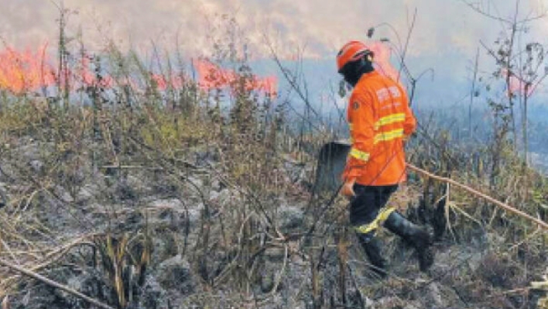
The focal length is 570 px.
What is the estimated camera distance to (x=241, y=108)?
19.0ft

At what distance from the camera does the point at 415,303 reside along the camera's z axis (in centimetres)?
350

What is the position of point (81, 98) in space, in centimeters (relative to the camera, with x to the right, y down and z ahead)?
(-208, -60, 612)

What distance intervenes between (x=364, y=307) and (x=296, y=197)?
1.83m

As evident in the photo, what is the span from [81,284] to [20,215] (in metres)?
0.74

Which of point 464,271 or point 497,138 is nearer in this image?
point 464,271

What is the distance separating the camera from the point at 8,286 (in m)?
2.78

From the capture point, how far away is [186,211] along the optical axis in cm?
374

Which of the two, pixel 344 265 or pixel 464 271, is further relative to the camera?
pixel 464 271

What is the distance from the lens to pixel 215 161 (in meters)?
5.52

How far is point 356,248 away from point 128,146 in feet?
8.23

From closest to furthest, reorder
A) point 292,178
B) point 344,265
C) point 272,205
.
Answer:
point 344,265, point 272,205, point 292,178

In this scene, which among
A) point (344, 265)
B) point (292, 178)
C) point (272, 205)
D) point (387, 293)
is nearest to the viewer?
point (344, 265)

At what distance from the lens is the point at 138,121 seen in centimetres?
582

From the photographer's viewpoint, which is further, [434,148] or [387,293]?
[434,148]

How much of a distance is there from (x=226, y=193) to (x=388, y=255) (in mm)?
1306

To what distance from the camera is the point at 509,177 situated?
515 centimetres

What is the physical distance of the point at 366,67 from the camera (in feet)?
13.9

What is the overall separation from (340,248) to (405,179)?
2554 millimetres

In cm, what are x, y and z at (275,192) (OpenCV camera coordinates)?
(1, 30, 457)

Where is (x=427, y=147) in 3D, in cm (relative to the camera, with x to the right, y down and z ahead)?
(158, -7, 598)

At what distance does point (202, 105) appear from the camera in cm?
645

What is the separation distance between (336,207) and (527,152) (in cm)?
215
